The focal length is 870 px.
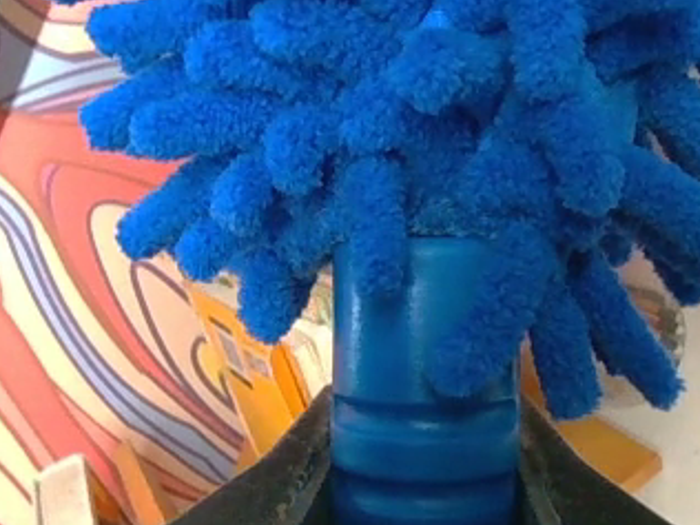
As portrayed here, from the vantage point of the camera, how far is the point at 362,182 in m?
0.095

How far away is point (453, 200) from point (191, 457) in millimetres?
578

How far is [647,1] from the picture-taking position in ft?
0.293

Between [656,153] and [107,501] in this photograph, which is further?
[107,501]

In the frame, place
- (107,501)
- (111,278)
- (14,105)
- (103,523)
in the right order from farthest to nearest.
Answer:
(111,278), (14,105), (107,501), (103,523)

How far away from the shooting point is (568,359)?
105mm

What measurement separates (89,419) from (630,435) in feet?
1.206

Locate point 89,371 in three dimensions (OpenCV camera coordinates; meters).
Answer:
(-0.174, 0.074, 0.602)

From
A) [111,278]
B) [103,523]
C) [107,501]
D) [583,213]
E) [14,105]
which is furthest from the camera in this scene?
[111,278]

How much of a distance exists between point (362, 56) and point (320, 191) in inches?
0.65

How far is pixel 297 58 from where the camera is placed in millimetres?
93

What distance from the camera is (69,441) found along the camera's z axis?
61.0 cm

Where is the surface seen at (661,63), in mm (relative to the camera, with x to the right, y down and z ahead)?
(36, -23, 100)

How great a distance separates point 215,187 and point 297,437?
0.038 m

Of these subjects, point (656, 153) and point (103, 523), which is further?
point (103, 523)

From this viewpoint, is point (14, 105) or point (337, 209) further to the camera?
point (14, 105)

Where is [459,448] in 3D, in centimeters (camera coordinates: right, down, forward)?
(1.3, 2.2, 10.0)

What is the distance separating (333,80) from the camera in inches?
3.78

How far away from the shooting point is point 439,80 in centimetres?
8.7

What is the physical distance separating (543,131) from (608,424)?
20.66 inches

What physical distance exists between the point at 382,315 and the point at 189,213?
0.096 feet

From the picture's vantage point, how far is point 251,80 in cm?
9.7

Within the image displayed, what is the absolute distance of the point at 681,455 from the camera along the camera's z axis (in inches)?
20.53
